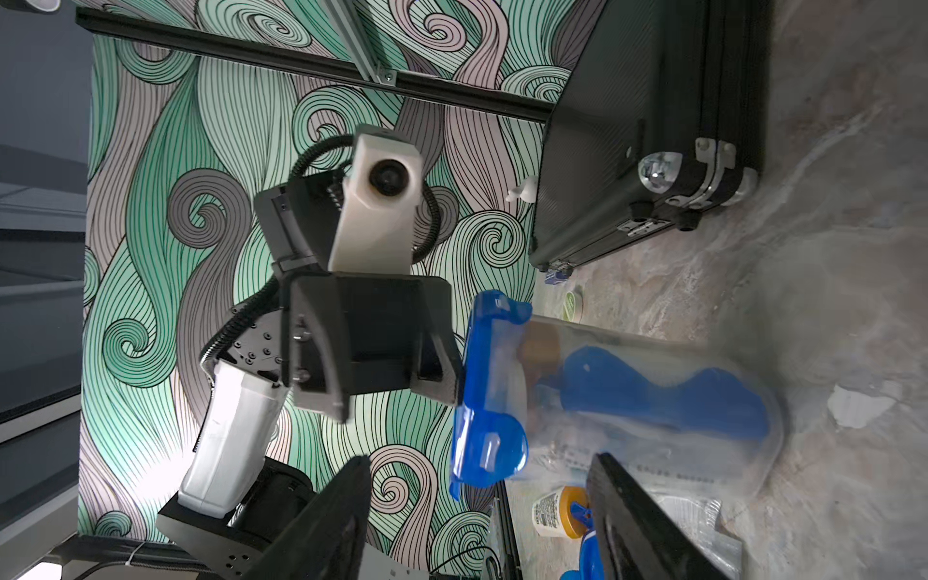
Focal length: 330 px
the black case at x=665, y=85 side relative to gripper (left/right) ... right
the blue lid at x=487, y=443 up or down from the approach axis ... down
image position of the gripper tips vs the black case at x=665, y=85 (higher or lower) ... lower
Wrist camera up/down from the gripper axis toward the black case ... up
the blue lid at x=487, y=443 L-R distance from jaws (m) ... right 0.005
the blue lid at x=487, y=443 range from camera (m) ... 0.127
